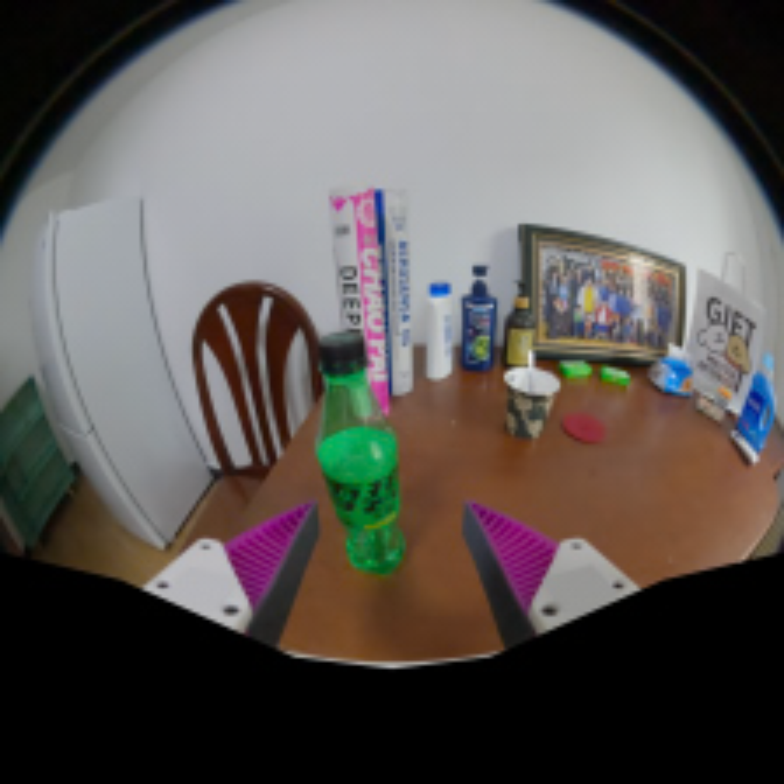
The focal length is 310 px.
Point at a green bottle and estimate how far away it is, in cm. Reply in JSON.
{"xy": [355, 446], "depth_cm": 20.2}
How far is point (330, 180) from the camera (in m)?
0.679
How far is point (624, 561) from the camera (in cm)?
23.7
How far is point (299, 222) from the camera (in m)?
0.751
